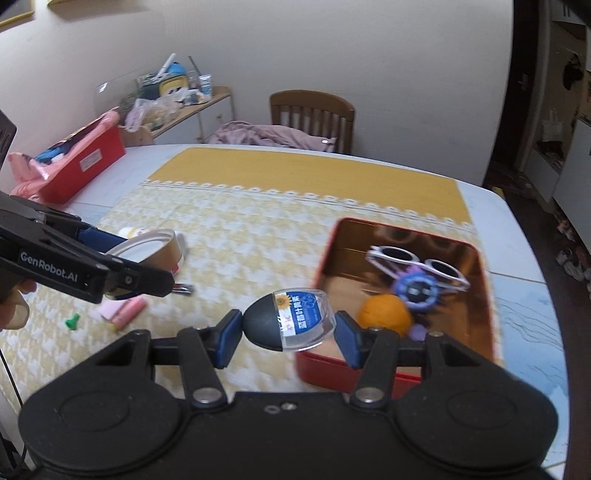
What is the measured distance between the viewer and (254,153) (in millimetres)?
613

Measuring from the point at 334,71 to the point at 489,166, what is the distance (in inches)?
83.65

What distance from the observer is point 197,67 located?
1088mm

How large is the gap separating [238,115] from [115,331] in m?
1.250

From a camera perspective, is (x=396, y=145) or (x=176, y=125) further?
(x=396, y=145)

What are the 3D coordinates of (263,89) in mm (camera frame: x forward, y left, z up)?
(1129, 126, 769)

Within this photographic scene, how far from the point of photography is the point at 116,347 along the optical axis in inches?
2.83

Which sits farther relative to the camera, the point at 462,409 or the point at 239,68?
the point at 239,68

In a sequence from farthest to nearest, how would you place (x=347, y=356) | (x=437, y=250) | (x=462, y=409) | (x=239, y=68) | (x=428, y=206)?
(x=239, y=68) → (x=428, y=206) → (x=437, y=250) → (x=347, y=356) → (x=462, y=409)

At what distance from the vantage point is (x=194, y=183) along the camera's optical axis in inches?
20.76

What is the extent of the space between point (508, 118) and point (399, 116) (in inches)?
80.53

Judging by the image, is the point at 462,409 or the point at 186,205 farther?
the point at 186,205

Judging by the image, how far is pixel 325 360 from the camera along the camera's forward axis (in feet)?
0.660

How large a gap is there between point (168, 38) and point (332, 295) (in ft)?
4.884

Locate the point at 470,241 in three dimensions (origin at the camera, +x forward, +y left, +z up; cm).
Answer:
(37.5, -29.0, 1.8)

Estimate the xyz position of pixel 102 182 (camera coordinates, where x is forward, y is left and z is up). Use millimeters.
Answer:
(604, 509, 191)

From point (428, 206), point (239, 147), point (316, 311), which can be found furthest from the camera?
point (239, 147)

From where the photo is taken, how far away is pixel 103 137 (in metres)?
0.620

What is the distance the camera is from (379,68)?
92.7 centimetres

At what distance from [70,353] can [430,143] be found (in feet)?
4.597

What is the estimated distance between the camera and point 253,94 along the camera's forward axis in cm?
115.4

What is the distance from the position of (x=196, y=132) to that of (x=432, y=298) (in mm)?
1039

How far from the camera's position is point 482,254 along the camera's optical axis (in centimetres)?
35.5
